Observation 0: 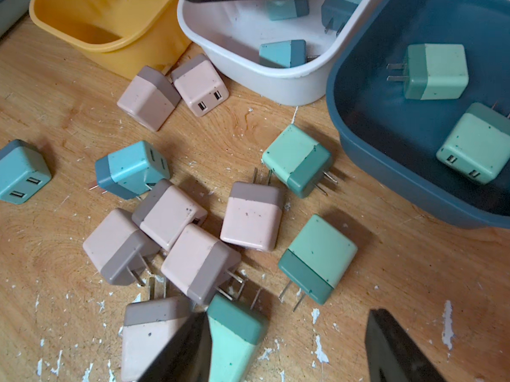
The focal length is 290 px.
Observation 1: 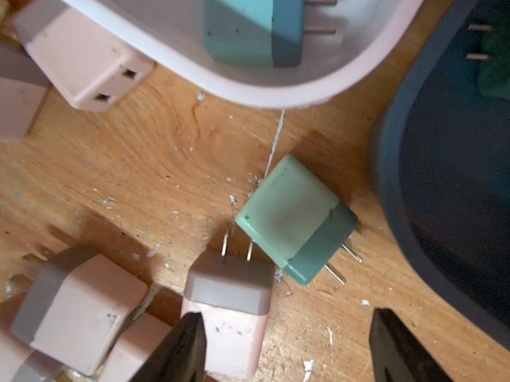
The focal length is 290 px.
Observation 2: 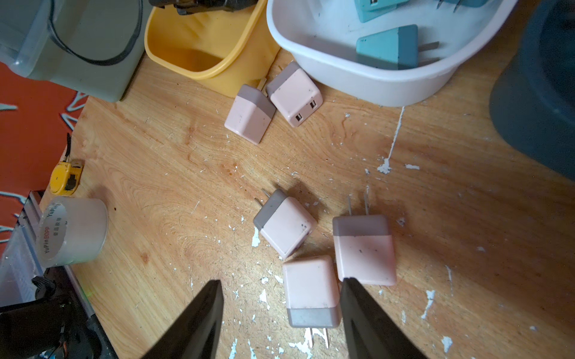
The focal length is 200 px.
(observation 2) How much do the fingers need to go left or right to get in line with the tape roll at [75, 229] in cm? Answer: left by 29.6 cm
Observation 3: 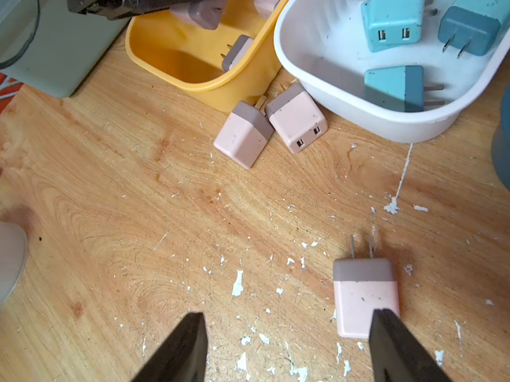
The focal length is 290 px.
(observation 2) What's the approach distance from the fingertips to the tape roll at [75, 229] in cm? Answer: roughly 16.0 cm
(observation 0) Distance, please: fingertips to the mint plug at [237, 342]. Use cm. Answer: roughly 11.7 cm
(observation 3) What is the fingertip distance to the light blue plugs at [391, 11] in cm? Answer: roughly 22.1 cm
